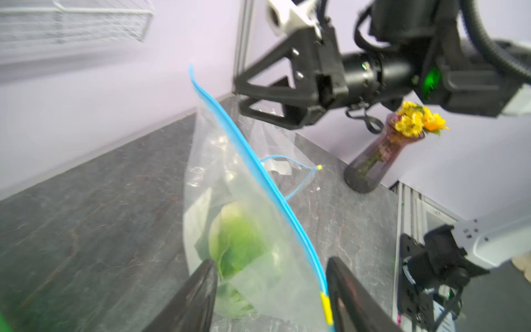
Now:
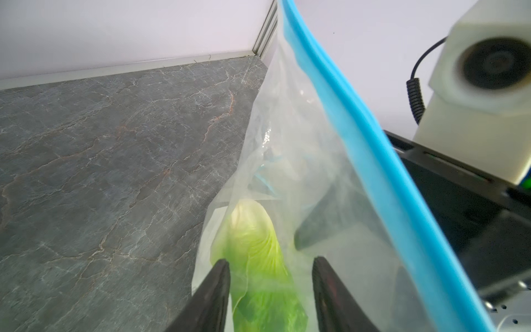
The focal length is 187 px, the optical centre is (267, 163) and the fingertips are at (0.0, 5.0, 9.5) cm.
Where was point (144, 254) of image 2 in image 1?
[165, 257]
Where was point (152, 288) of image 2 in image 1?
[174, 279]
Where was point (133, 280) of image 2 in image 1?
[160, 275]
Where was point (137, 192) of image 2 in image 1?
[154, 216]
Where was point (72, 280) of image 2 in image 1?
[119, 280]
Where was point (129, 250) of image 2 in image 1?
[154, 255]
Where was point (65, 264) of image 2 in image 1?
[114, 270]
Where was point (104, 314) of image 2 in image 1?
[143, 299]
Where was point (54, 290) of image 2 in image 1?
[109, 287]
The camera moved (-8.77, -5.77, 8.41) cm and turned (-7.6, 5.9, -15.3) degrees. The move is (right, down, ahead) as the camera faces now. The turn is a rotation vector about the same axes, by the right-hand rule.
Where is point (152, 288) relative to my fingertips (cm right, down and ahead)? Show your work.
Match in image 1: (174, 279)
Lens distortion: small
Corrected for the turn = (174, 279) rotated by (7.6, -5.9, 15.3) degrees = (131, 223)
Shift in y = 223 - 288 = -65 px
Pixels from centre = 223 - 163 = 60 px
Depth = (focal length * move down - pixels from centre * move ahead) / shift = (187 * (-5.77) - 60 * 8.41) / (-65) = (-1078.99 - 504.6) / (-65) = -1583.59 / (-65) = 24.4 cm
Right of the camera ~ -15.2 cm
Down from the camera ~ 15.4 cm
From the fingertips = (right, down, depth) - fingertips = (-15.2, 15.4, 24.4) - (0.0, 5.0, 9.5) = (-15.2, 10.4, 14.9) cm
Between the fingers? no
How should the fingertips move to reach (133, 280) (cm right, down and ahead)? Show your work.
Match in image 1: (160, 275)
Lens distortion: small
Corrected for the turn = (160, 275) rotated by (7.6, -5.9, 15.3) degrees = (117, 216)
Shift in y = 216 - 280 = -64 px
Pixels from centre = 216 - 163 = 53 px
Depth = (focal length * move down - pixels from centre * move ahead) / shift = (187 * (-5.77) - 53 * 8.41) / (-64) = (-1078.99 - 445.73) / (-64) = -1524.72 / (-64) = 23.8 cm
Right of the camera ~ -17.2 cm
Down from the camera ~ 14.0 cm
From the fingertips = (right, down, depth) - fingertips = (-17.2, 14.0, 23.8) - (0.0, 5.0, 9.5) = (-17.2, 9.0, 14.3) cm
Between the fingers? no
